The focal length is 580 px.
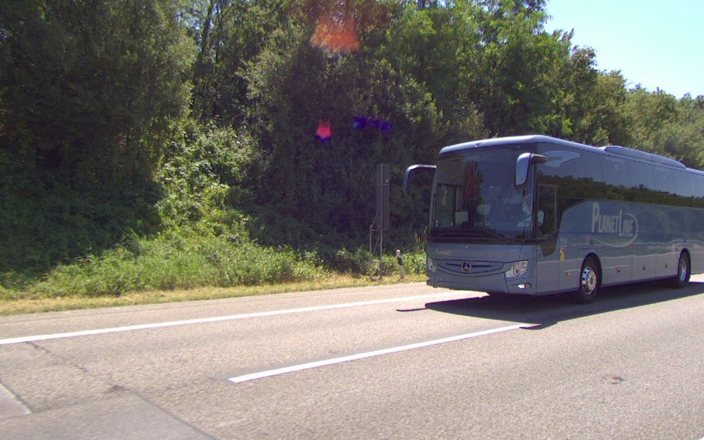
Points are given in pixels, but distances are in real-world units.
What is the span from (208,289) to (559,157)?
8.40 m

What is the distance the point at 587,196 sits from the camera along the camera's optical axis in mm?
12634

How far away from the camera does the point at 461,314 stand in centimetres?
1055

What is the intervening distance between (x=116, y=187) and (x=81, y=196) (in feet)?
3.70

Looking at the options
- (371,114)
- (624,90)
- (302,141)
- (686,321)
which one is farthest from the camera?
(624,90)

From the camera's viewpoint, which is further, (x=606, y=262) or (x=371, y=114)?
(x=371, y=114)

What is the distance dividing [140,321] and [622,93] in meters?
51.3

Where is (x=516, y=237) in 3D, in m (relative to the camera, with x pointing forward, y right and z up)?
(11.62, 3.19, -0.33)

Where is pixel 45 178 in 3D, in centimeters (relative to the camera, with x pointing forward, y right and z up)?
(1768, -972, 126)

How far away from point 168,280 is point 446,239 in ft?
24.0

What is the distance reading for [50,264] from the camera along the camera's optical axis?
46.2 feet

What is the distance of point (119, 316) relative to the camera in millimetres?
9799

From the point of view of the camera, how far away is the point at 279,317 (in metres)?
9.80

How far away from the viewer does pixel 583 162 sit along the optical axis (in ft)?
42.1

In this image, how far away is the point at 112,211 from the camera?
17136 millimetres

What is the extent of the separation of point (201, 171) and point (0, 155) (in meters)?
7.46

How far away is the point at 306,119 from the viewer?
2436 cm

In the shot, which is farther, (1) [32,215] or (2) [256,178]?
(2) [256,178]

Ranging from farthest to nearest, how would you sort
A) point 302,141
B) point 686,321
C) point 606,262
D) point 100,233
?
1. point 302,141
2. point 100,233
3. point 606,262
4. point 686,321

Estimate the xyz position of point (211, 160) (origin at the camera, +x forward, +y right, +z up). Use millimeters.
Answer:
(23049, -5697, 2302)

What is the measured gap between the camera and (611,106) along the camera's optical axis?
4397cm

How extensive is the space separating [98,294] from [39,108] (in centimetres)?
698

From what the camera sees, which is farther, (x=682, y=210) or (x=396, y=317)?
(x=682, y=210)
